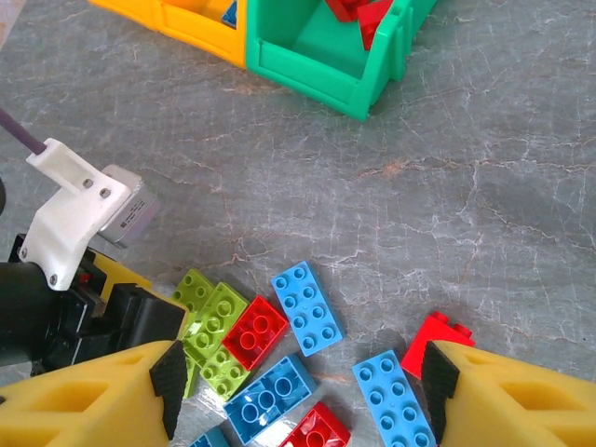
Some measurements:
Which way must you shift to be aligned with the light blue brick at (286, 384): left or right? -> left
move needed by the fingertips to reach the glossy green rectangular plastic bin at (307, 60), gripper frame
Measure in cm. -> 0.4 cm to the right; 6.1 cm up; 24.2 cm forward
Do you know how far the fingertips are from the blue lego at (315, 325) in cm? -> about 17.8 cm
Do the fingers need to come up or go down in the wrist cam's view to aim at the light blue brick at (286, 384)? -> down
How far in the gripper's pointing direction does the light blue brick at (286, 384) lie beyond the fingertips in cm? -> about 11.8 cm
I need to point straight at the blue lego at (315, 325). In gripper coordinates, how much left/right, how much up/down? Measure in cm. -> 0.9 cm to the right; 11.3 cm down
